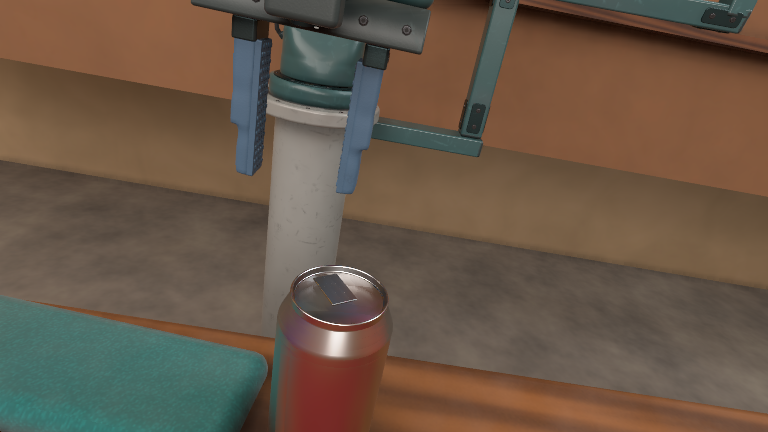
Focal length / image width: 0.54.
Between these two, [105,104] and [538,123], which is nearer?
[538,123]

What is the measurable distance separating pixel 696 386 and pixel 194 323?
183.8 cm

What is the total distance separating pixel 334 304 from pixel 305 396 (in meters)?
0.05

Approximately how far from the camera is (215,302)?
1549mm

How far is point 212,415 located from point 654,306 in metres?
2.33

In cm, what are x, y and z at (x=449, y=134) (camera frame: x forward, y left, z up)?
(63.9, -9.8, 12.2)

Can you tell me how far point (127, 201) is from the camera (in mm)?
2097

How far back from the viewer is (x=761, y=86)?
1.03m

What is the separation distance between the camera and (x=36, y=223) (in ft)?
5.89

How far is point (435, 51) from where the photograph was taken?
101.5 cm

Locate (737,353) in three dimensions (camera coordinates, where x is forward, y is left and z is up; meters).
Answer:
(1.840, -1.526, -0.593)

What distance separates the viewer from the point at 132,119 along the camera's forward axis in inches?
84.50

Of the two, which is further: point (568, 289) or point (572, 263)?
point (572, 263)

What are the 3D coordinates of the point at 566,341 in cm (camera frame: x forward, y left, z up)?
(170.6, -73.0, -50.2)

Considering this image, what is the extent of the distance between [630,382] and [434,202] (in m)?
1.19

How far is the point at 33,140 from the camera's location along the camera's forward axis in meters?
2.21

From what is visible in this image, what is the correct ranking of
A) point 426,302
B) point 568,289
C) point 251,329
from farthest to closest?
point 568,289 > point 426,302 > point 251,329

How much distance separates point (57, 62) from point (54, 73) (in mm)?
1322

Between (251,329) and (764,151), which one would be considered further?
(251,329)

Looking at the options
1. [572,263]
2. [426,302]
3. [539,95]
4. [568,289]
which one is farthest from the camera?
[572,263]

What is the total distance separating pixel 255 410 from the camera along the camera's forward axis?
29.4 centimetres

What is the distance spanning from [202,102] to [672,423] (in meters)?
2.21

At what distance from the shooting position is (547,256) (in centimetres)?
236.5
